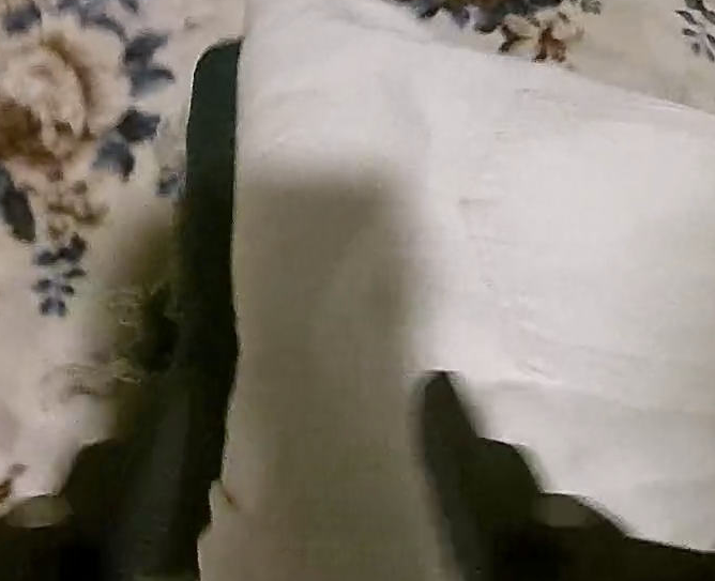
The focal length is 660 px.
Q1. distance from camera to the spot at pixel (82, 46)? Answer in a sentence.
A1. The estimated depth of the spot at pixel (82, 46) from the camera is 31.8cm.

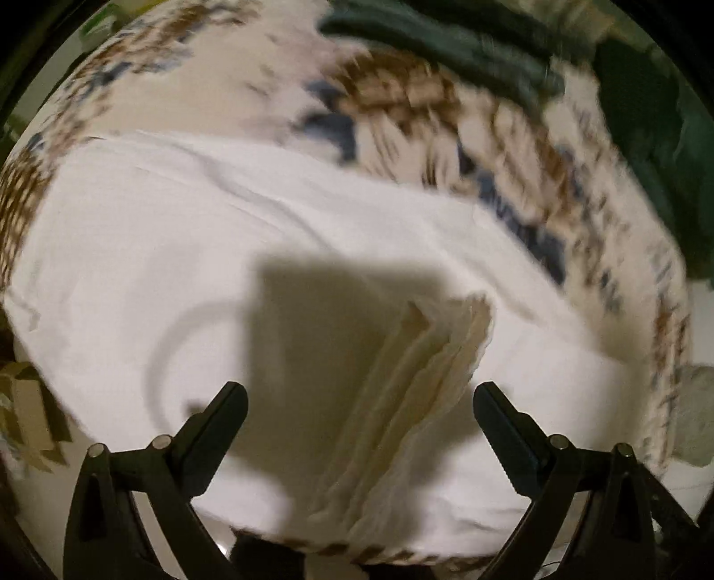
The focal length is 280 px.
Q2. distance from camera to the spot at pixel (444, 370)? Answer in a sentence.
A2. The estimated depth of the spot at pixel (444, 370) from the camera is 12.9cm.

